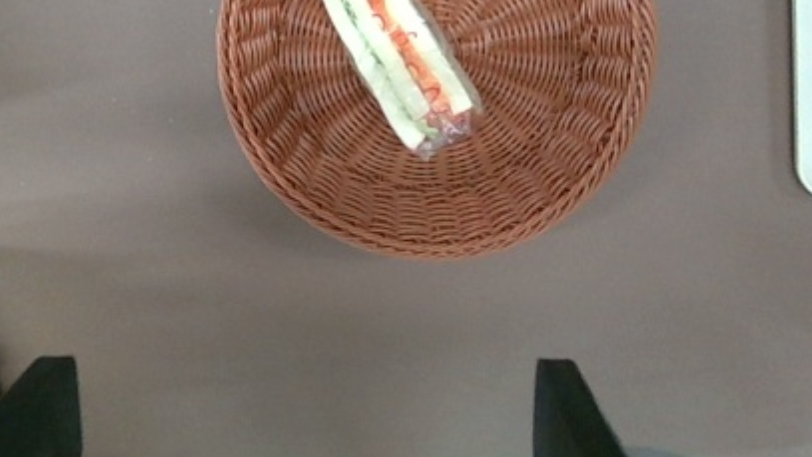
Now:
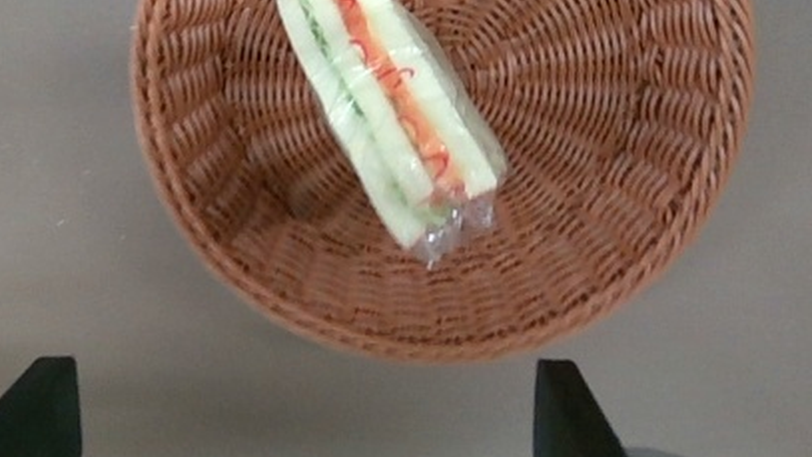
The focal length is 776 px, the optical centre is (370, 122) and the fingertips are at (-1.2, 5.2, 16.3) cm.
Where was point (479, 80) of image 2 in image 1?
[464, 50]
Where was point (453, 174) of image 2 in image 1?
[443, 99]
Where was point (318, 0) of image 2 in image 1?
out of view
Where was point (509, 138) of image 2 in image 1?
[486, 93]
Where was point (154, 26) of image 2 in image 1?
[235, 5]
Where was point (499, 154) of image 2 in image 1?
[475, 91]
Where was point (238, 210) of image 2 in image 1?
[287, 144]
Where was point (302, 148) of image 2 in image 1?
[334, 100]
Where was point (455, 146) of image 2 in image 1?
[445, 81]
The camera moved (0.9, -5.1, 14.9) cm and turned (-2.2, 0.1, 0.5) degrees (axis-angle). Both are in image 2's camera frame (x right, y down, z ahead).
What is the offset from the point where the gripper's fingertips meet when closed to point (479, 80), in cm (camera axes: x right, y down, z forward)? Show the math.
Same point in image 1: (464, 50)
Lens distortion: small
Without the rotation = (464, 50) rotated by (2.2, -0.1, -0.5) degrees = (462, 19)
Shift in y = 19 − 80 = -61 px
Pixels from centre = 19 − 122 = -103 px
Depth = (focal length × move down − pixels from centre × move ahead) / shift = (776 × (-5.1) − (-103) × 14.9) / (-61) = (-3957.6 − (-1534.7)) / (-61) = -2422.9 / (-61) = 39.7 cm
Right of the camera = (x − centre x) × depth / focal length = (479 − 370) × 39.7 / 776 = 5.6 cm
Down from the camera = (y − centre y) × depth / focal length = (80 − 122) × 39.7 / 776 = -2.1 cm
From the fingertips = (right, down, depth) − fingertips = (5.6, -2.1, 39.7) − (-1.2, 5.2, 16.3) = (6.8, -7.3, 23.4) cm
Would the fingertips close on that exact spot? no
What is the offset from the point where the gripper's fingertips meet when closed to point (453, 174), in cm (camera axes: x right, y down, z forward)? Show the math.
Same point in image 1: (443, 99)
Lens distortion: small
Without the rotation = (443, 99) rotated by (2.2, -0.1, -0.5) degrees = (441, 69)
Shift in y = 69 − 174 = -105 px
Pixels from centre = 69 − 122 = -53 px
Depth = (focal length × move down − pixels from centre × move ahead) / shift = (776 × (-5.1) − (-53) × 14.9) / (-105) = (-3957.6 − (-789.7)) / (-105) = -3167.9 / (-105) = 30.2 cm
Right of the camera = (x − centre x) × depth / focal length = (453 − 370) × 30.2 / 776 = 3.2 cm
Down from the camera = (y − centre y) × depth / focal length = (174 − 122) × 30.2 / 776 = 2.0 cm
From the fingertips = (right, down, depth) − fingertips = (3.2, 2.0, 30.2) − (-1.2, 5.2, 16.3) = (4.4, -3.2, 13.9) cm
Would the fingertips close on that exact spot? no
